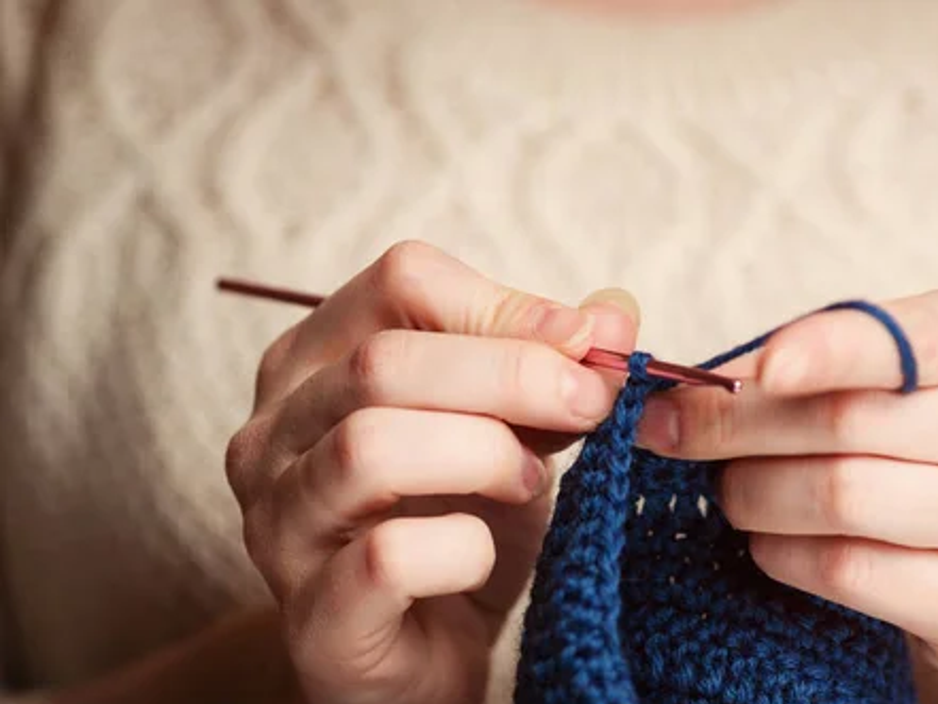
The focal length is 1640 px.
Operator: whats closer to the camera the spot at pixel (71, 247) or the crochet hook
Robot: Closer: the crochet hook
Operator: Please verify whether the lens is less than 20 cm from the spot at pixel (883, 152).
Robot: no
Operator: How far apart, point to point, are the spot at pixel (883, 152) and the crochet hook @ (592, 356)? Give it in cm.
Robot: roughly 17.4 cm
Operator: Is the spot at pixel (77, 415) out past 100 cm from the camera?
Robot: no
